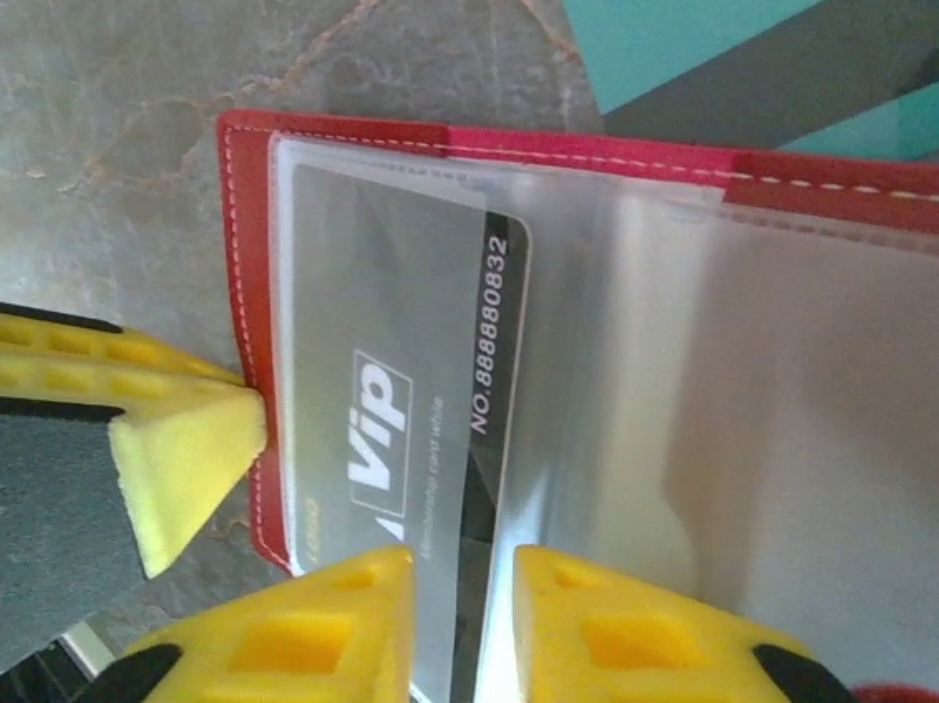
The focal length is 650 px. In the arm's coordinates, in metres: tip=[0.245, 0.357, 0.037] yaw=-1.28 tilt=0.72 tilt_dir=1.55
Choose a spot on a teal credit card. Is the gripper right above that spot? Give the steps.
Teal credit card: pixel (705, 7)
Spot straight below the gripper: (485, 562)
Offset right in the image ~ 0.021 m
Offset up in the image ~ 0.075 m
Image right, in the arm's axes = (cos(yaw), sin(yaw)) = (cos(-1.28), sin(-1.28)) = (0.287, -0.958)
Image up, in the arm's axes = (-sin(yaw), cos(yaw)) = (0.958, 0.287)
Move = offset right * image right + offset up * image up = 0.021 * (0.287, -0.958) + 0.075 * (0.958, 0.287) = (0.078, 0.001) m
Goal = tip + move = (0.245, 0.357) + (0.078, 0.001) = (0.323, 0.358) m
Distance to move = sqrt(0.078**2 + 0.001**2) = 0.078 m
Lined up (within 0.02 m)? 0.078 >= 0.02, so no
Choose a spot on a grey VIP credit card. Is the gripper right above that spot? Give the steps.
Grey VIP credit card: pixel (398, 372)
Spot straight below the gripper: (485, 562)
Offset right in the image ~ -0.017 m
Offset up in the image ~ 0.026 m
Image right, in the arm's axes = (cos(yaw), sin(yaw)) = (cos(-1.28), sin(-1.28)) = (0.287, -0.958)
Image up, in the arm's axes = (-sin(yaw), cos(yaw)) = (0.958, 0.287)
Move = offset right * image right + offset up * image up = -0.017 * (0.287, -0.958) + 0.026 * (0.958, 0.287) = (0.020, 0.024) m
Goal = tip + move = (0.245, 0.357) + (0.020, 0.024) = (0.265, 0.381) m
Distance to move = sqrt(0.020**2 + 0.024**2) = 0.031 m
Lined up (within 0.02 m)? 0.031 >= 0.02, so no
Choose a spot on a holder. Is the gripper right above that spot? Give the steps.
Holder: pixel (855, 181)
Spot straight below the gripper: (485, 562)
Offset right in the image ~ 0.040 m
Offset up in the image ~ 0.056 m
Image right, in the arm's axes = (cos(yaw), sin(yaw)) = (cos(-1.28), sin(-1.28)) = (0.287, -0.958)
Image up, in the arm's axes = (-sin(yaw), cos(yaw)) = (0.958, 0.287)
Move = offset right * image right + offset up * image up = 0.040 * (0.287, -0.958) + 0.056 * (0.958, 0.287) = (0.065, -0.022) m
Goal = tip + move = (0.245, 0.357) + (0.065, -0.022) = (0.310, 0.335) m
Distance to move = sqrt(0.065**2 + (-0.022)**2) = 0.069 m
Lined up (within 0.02 m)? 0.069 >= 0.02, so no
